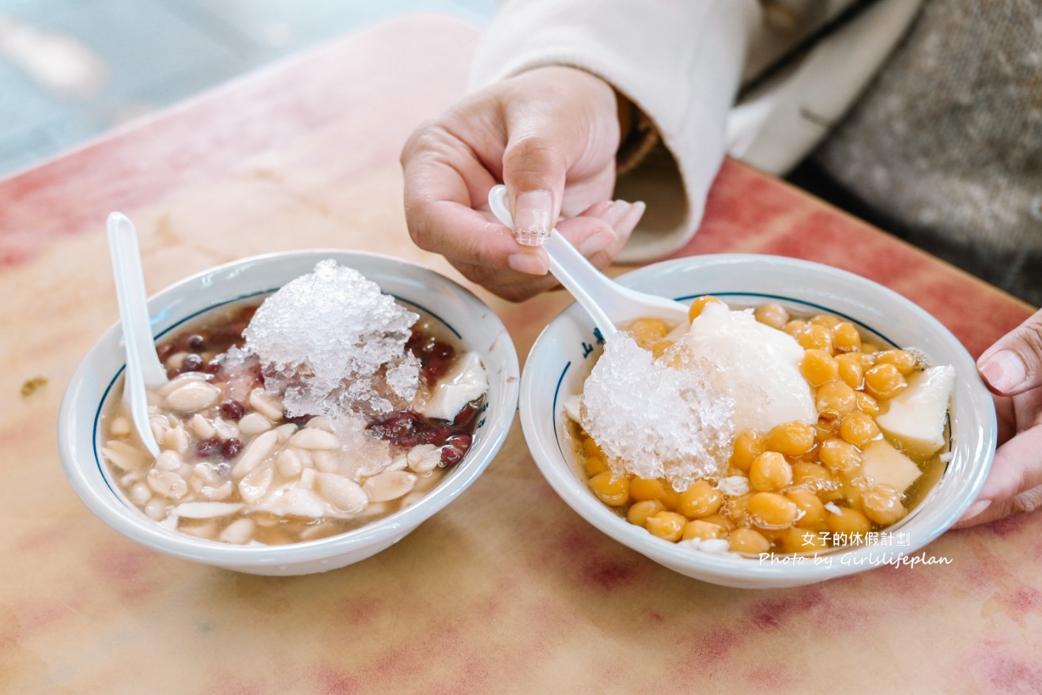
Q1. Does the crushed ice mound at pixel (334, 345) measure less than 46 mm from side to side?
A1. Nope.

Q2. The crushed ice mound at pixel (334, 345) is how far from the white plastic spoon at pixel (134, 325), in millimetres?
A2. 70

